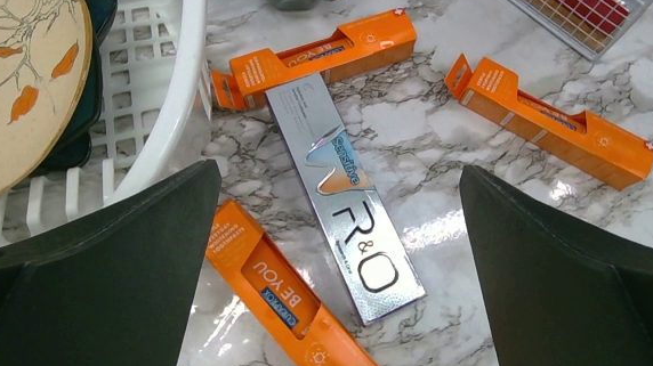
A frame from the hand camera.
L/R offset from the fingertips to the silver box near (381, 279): 1.0 in right
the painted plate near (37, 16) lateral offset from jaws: 8.8 in left
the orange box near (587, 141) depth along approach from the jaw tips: 5.3 in
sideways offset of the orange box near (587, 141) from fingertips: 7.7 in right
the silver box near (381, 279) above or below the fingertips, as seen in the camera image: below
